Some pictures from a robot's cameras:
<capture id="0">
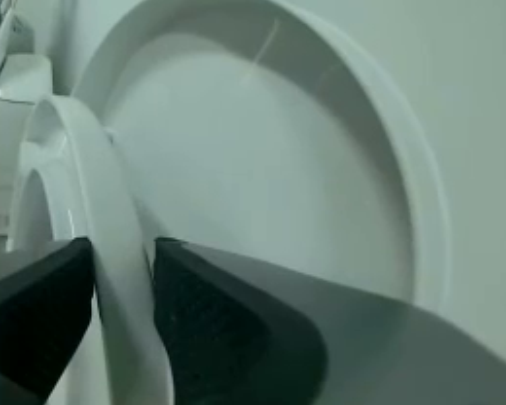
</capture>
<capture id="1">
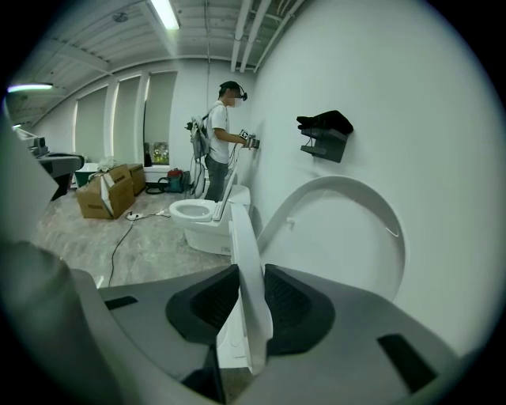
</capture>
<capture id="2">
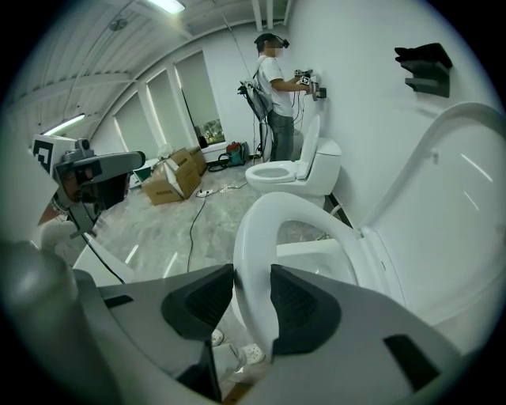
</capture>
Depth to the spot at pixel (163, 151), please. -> approx. 1.372 m
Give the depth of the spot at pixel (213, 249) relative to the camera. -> approx. 0.968 m
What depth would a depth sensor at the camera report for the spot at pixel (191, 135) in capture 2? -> approx. 2.344 m
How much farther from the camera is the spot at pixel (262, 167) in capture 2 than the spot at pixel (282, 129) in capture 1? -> 0.263 m
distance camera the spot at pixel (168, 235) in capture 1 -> approx. 1.163 m
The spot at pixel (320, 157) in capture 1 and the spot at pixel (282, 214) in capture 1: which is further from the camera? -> the spot at pixel (320, 157) in capture 1
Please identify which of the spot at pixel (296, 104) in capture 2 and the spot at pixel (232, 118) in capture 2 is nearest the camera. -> the spot at pixel (296, 104) in capture 2
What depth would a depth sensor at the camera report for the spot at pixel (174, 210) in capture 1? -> approx. 0.948 m
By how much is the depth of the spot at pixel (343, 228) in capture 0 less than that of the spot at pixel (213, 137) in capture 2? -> 2.382 m
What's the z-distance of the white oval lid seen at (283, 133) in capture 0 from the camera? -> approx. 0.150 m
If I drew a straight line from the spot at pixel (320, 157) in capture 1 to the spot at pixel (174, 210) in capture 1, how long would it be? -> approx. 1.134 m
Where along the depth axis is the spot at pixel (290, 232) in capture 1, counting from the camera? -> approx. 0.343 m
